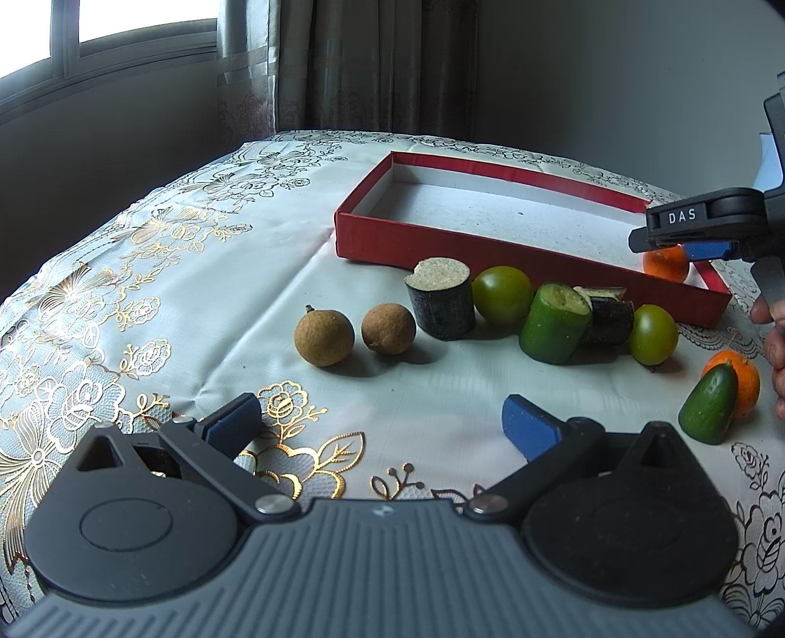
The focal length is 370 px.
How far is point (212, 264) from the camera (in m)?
0.25
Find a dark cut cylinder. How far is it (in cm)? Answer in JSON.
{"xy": [440, 282], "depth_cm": 18.3}
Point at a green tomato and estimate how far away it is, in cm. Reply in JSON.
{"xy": [655, 331], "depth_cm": 16.5}
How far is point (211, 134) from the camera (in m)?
0.71
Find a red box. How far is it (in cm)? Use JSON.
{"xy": [372, 240], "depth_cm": 23.4}
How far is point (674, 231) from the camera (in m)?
0.15
